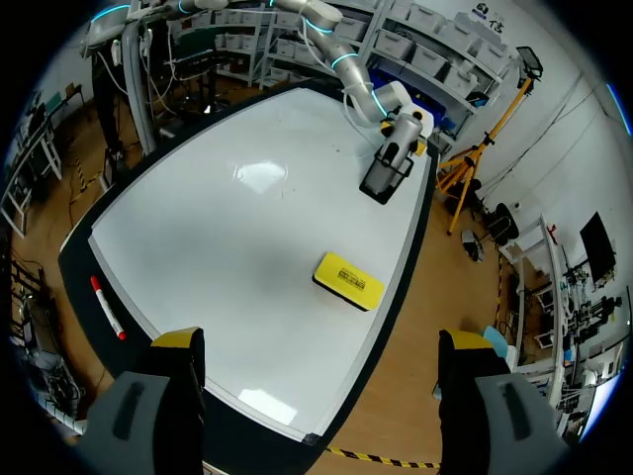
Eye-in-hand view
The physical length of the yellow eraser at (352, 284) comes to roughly 10.9 centimeters.
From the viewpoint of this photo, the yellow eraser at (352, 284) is 31.2 centimeters away.
